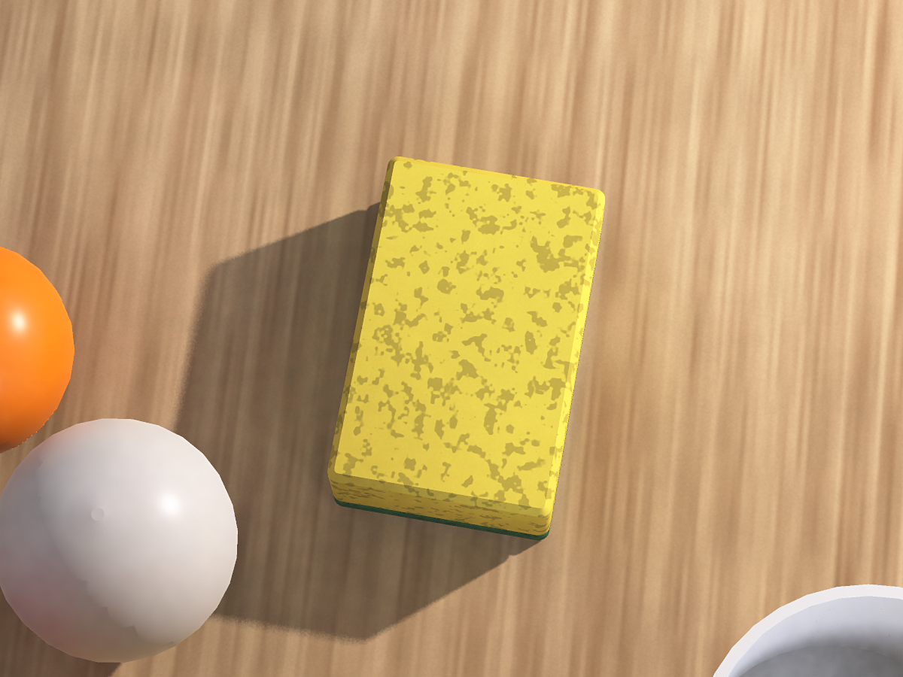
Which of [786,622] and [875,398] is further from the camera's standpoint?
[875,398]

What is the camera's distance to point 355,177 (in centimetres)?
78.2

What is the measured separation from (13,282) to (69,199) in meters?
0.065

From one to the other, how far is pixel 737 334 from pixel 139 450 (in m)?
0.182

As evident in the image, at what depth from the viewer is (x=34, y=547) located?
0.690m

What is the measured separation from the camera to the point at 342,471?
0.722m

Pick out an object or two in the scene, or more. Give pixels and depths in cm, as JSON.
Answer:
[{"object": "ball", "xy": [115, 540], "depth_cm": 68.6}]

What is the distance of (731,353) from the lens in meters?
0.766

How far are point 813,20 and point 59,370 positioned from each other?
250 mm

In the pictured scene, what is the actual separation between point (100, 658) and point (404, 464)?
3.84 inches

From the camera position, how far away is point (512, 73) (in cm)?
79.1

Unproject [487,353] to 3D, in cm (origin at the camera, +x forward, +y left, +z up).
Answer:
(73.0, -1.0, -0.4)

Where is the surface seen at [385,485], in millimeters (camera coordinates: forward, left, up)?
(721, 18, -40)

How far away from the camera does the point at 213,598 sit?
70.8 centimetres

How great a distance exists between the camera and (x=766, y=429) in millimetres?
759

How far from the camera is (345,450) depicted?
72.3 centimetres

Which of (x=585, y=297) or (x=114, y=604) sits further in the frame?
(x=585, y=297)

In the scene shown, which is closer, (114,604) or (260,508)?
(114,604)
